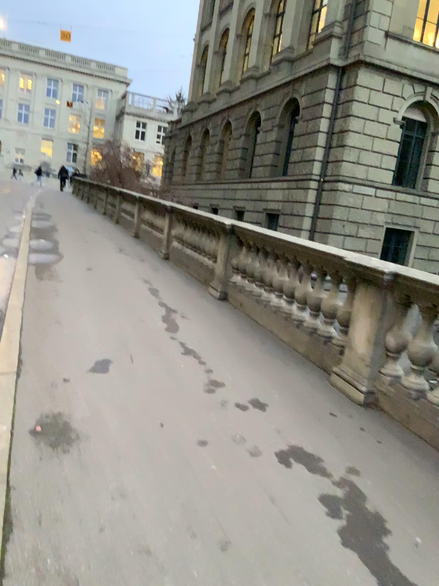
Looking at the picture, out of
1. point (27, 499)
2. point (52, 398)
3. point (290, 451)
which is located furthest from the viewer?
point (52, 398)

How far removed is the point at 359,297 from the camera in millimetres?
3820

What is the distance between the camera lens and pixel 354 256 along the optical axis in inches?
152

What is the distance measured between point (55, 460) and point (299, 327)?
287 cm

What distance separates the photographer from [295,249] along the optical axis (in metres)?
4.93

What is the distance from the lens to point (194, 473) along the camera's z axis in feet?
8.44

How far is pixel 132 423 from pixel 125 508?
2.64ft

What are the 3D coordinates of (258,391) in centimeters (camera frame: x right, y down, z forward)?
(30, 80, 373)

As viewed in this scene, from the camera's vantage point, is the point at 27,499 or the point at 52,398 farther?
the point at 52,398

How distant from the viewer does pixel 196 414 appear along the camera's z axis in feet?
10.6

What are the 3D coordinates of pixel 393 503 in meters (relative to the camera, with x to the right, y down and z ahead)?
(0.91, 1.12, 2.53)

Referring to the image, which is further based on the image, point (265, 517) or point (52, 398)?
point (52, 398)

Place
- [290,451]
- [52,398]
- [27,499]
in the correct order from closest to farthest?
1. [27,499]
2. [290,451]
3. [52,398]

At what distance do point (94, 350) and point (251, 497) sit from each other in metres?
2.12

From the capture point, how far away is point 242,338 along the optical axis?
498 cm

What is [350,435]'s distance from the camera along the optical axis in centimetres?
320

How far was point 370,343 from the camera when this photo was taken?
371 centimetres

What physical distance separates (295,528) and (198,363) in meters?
2.02

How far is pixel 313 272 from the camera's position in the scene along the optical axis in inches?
188

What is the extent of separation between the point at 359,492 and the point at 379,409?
1.12m

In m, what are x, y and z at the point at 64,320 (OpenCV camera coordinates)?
(-1.49, 0.33, 4.72)

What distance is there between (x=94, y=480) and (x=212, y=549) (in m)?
0.70
